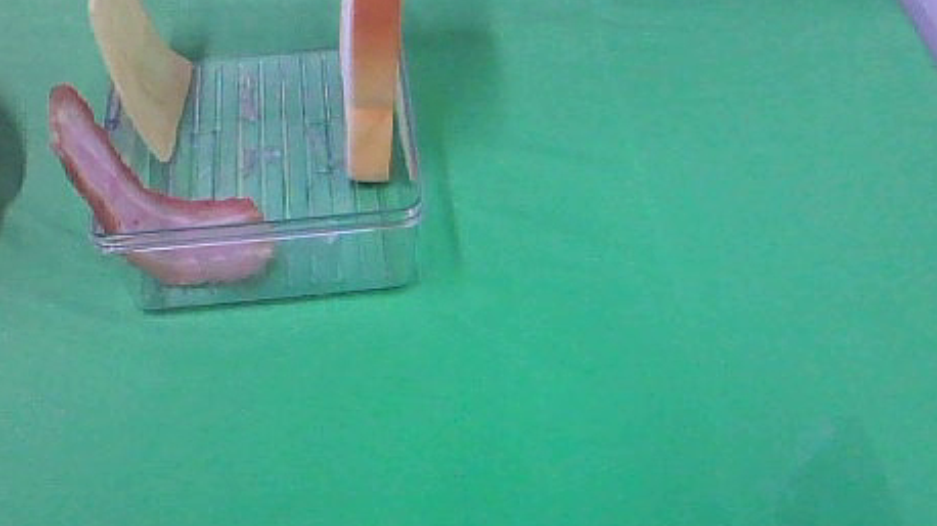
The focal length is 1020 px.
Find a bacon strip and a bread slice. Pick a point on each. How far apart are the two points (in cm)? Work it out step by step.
Bacon strip: pixel (123, 205), depth ≈ 41.8 cm
Bread slice: pixel (373, 123), depth ≈ 45.2 cm
Gap in the image plane ≈ 10.9 cm
Depth gap = 45.2 - 41.8 = 3.4 cm
Distance = sqrt(gap in the image plane^2 + depth gap^2) = sqrt(10.9^2 + 3.4^2) = 11.4 cm
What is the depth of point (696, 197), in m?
0.471
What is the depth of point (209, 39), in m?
0.537
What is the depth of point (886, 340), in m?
0.419
